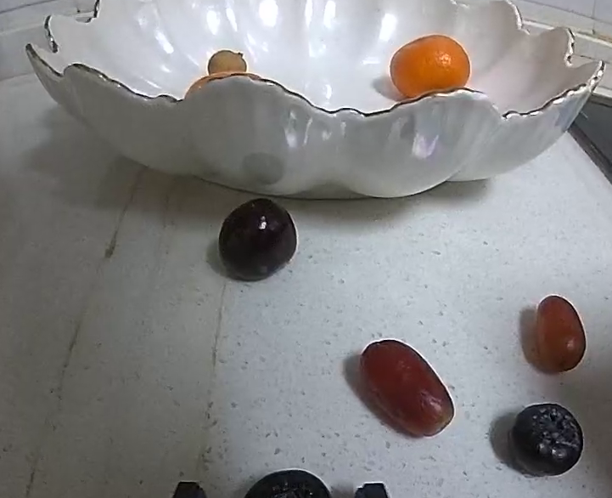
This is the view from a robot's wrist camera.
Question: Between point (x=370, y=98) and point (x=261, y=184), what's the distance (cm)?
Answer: 14.0 centimetres.

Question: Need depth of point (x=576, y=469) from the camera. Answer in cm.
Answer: 12.9 centimetres.

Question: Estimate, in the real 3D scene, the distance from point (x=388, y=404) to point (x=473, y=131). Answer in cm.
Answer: 9.2 centimetres.

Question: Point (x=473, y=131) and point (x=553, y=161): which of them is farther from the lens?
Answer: Point (x=553, y=161).

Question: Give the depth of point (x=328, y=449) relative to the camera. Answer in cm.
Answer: 13.4 centimetres.

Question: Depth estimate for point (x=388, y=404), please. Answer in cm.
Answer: 13.6 centimetres.

